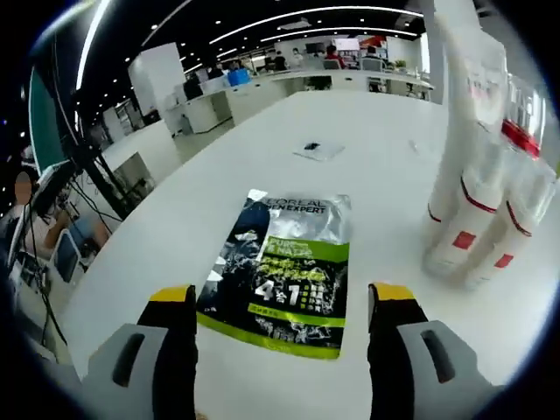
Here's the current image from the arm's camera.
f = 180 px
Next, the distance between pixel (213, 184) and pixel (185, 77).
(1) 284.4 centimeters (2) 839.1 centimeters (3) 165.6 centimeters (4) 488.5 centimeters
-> 4
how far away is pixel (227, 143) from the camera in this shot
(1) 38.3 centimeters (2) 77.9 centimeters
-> 1
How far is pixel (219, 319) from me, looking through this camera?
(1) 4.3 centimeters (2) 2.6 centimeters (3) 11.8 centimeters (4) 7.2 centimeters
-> 3
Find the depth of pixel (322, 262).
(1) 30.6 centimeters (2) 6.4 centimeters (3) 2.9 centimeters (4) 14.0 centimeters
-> 4
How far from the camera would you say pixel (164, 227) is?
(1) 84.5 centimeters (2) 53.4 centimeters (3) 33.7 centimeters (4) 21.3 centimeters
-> 4
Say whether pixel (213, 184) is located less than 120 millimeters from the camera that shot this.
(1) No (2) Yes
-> 1
